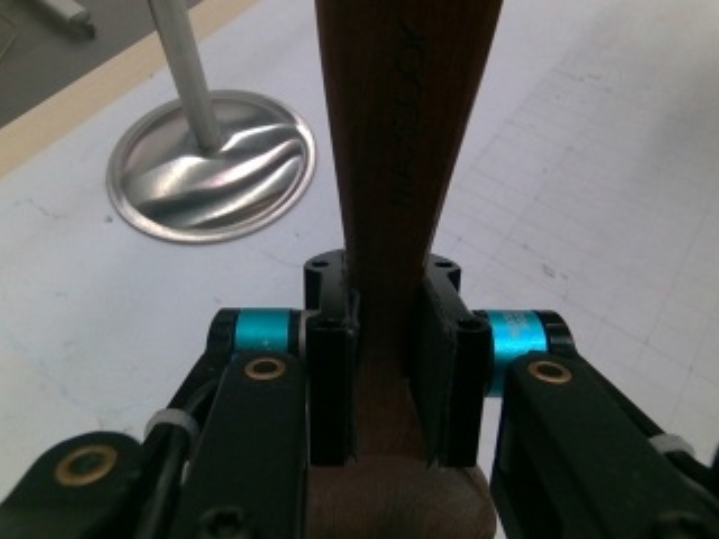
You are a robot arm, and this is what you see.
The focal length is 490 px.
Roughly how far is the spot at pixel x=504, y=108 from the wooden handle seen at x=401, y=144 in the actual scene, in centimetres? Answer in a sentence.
Going straight from the spot at pixel x=504, y=108 to the wooden handle seen at x=401, y=144 covers 34.7 centimetres.
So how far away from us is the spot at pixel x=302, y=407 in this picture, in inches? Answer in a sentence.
The estimated depth of the spot at pixel x=302, y=407 from the camera is 2.4 inches.
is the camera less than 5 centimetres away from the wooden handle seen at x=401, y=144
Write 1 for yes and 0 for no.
0
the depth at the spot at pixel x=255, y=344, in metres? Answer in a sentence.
The depth of the spot at pixel x=255, y=344 is 0.081 metres.
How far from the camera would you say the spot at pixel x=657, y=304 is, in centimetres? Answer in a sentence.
Looking through the camera, the spot at pixel x=657, y=304 is about 29.6 centimetres away.
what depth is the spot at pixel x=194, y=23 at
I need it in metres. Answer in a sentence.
The camera is separated from the spot at pixel x=194, y=23 by 0.437 metres.
